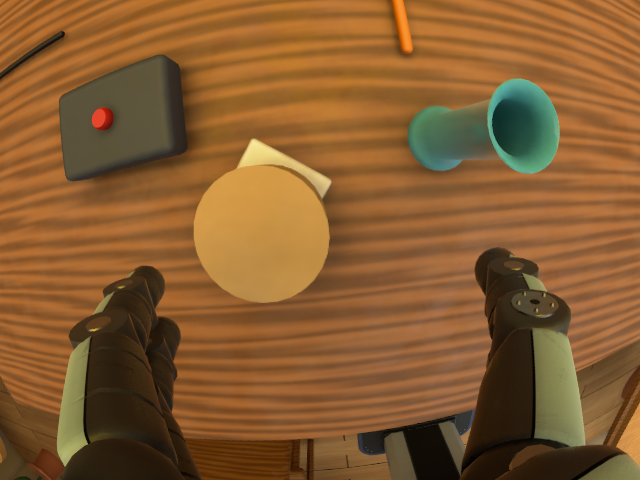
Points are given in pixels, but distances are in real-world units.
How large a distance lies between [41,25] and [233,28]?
0.918ft

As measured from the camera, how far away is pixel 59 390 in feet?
1.113

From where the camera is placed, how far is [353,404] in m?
0.333

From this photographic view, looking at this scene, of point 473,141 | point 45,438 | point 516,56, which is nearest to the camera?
point 473,141

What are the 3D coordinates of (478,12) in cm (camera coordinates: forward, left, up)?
(22.9, -16.0, 22.9)

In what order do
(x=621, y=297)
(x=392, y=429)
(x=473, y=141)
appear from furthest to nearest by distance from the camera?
1. (x=392, y=429)
2. (x=621, y=297)
3. (x=473, y=141)

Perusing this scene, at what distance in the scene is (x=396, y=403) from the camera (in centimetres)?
33.5

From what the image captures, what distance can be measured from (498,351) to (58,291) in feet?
1.449

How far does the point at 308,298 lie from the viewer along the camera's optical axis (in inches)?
11.75

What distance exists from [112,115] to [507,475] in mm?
308

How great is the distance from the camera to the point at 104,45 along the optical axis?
9.07 inches

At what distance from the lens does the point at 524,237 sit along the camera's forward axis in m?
0.287

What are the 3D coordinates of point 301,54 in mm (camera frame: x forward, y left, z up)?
(244, 16, 164)

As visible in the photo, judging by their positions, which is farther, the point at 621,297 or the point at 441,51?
the point at 621,297

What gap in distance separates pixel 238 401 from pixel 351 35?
1.332 ft

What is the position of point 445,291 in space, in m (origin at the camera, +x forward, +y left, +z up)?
(0.299, -0.128, -0.052)

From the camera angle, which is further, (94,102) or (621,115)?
(621,115)

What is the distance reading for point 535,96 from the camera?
133 millimetres

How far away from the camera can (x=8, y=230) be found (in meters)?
0.276

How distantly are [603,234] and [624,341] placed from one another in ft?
0.795

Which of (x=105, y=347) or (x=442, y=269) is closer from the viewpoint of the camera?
(x=105, y=347)

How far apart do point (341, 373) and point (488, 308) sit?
0.807 feet

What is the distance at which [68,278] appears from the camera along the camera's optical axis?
29.2 cm
